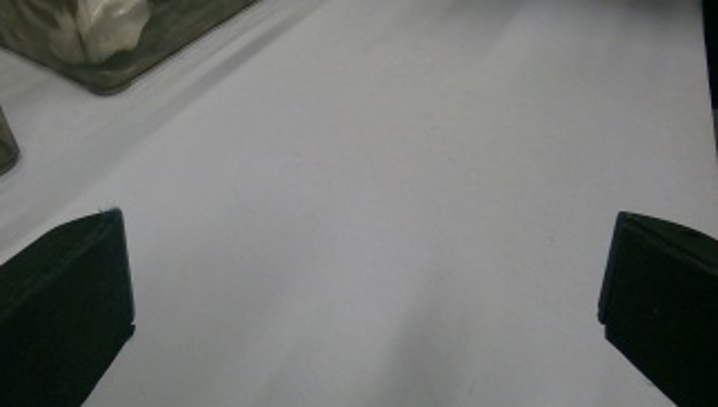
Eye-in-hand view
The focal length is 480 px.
Q1. distance from camera to the spot at (103, 259)? Tell me briefly.
A1. 2.8 inches, roughly.

Q2. I'm wondering how far the spot at (403, 250) is from the spot at (276, 61). Tell me briefly.
A2. Approximately 5.1 inches.

Q3. Not the pixel distance, the real one: how far is the spot at (103, 259) from the spot at (443, 116)? Tell me briefly.
A3. I'd say 7.8 inches.

Q4. From the camera's viewpoint, is the spot at (552, 145) closer in than the spot at (403, 250)?
A4. no

Q5. Say which is more distant from the camera: the spot at (241, 203) or the spot at (443, 116). Tell me briefly.
A5. The spot at (443, 116).

Q6. Find the depth of the spot at (276, 61). Tell me briefly.
A6. Roughly 10.0 inches.

Q7. What is the distance between the camera and the spot at (705, 94)? Tell me briefly.
A7. Depth: 11.9 inches.

Q8. Measure how far the spot at (552, 145) and the spot at (705, 94) are from each other. Tell me briefly.
A8. About 5.2 inches, straight-line.

